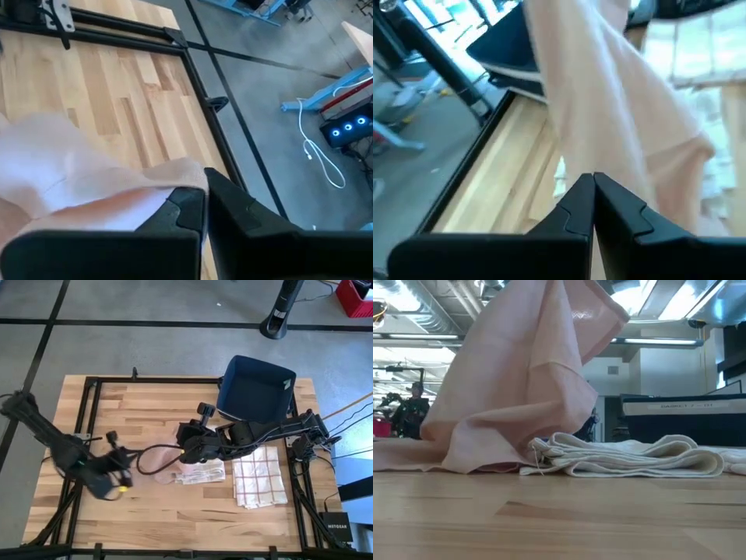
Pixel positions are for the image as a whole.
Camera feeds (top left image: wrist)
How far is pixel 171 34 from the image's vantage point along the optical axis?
65.7 cm

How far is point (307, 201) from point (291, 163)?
0.309 meters

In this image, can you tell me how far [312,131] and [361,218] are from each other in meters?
0.866

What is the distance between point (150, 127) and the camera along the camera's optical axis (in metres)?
0.511

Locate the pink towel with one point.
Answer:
(165,194)

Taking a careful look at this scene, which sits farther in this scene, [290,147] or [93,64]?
[290,147]

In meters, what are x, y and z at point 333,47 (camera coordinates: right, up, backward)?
(2.354, 1.471, -4.066)

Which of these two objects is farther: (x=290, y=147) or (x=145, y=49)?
(x=290, y=147)

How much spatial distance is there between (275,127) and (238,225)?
2.182m

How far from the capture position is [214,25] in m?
2.371

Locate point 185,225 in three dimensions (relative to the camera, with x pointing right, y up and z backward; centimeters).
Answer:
(0.0, -2.0, -6.0)

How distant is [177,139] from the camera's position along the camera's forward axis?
534 mm

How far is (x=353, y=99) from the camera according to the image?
256.7 centimetres

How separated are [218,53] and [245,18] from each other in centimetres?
97.8

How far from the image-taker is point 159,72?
59.9 centimetres

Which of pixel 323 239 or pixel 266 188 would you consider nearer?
pixel 323 239

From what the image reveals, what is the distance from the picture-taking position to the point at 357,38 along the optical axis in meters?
1.845

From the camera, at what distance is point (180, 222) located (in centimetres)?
6.2
